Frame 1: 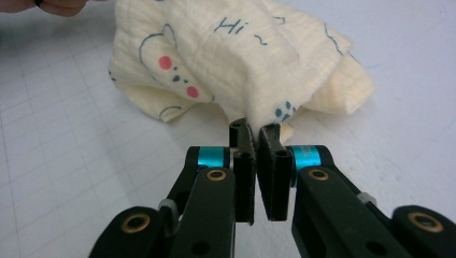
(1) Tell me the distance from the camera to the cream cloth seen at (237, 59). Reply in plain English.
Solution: Close to 11.4 cm.
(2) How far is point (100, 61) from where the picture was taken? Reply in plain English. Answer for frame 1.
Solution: Close to 23.6 cm.
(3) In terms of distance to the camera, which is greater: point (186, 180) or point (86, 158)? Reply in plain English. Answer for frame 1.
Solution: The more distant is point (86, 158).
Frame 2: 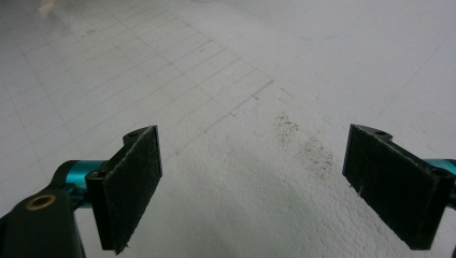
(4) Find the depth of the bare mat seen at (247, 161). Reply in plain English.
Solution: It's about 14.7 cm away.
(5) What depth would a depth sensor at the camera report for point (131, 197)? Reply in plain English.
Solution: Around 7.8 cm.
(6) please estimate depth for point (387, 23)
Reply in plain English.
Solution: About 22.6 cm from the camera.
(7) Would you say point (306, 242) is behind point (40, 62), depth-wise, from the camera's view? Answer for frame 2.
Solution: nope
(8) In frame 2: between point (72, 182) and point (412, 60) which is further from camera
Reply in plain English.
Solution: Point (412, 60) is farther.
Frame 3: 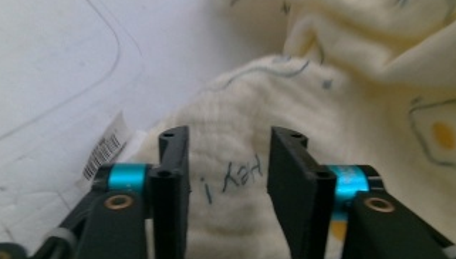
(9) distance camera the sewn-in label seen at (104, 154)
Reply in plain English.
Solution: That's 11.4 cm.
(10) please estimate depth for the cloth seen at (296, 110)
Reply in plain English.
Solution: The depth is 11.5 cm.
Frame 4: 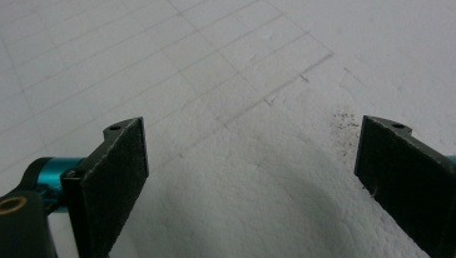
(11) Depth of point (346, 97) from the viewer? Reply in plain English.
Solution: Its depth is about 13.1 cm.
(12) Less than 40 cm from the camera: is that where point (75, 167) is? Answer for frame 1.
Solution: yep
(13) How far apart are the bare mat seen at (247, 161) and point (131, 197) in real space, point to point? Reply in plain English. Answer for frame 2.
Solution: My estimate is 8.2 cm.
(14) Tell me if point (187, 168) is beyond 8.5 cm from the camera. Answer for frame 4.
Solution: yep
